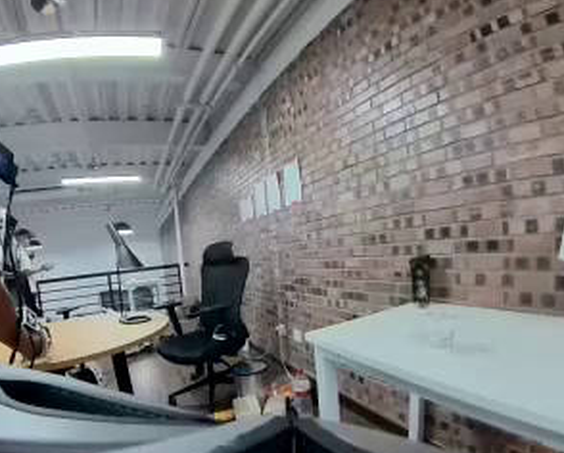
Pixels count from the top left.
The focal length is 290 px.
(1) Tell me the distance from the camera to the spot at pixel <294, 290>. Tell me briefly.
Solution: Around 2.12 m.
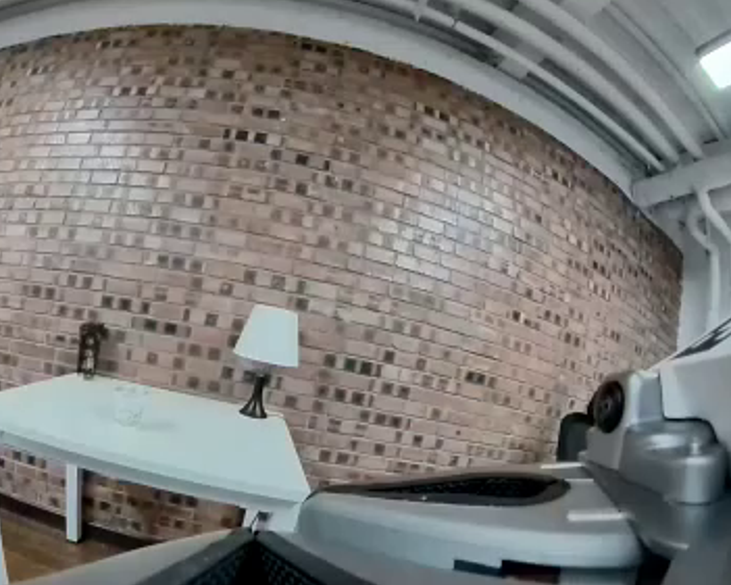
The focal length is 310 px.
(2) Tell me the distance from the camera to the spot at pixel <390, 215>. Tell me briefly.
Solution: Around 1.34 m.
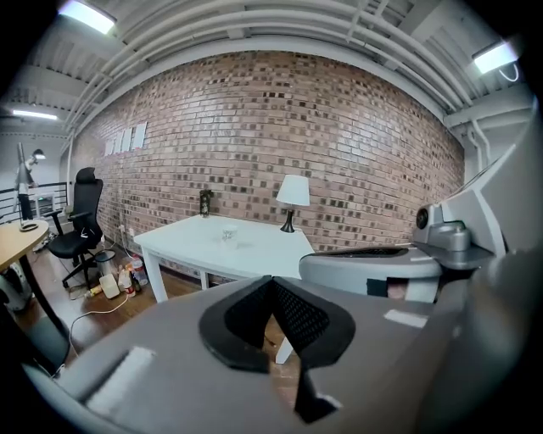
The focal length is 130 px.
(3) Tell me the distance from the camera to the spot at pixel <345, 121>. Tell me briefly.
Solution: Around 0.81 m.
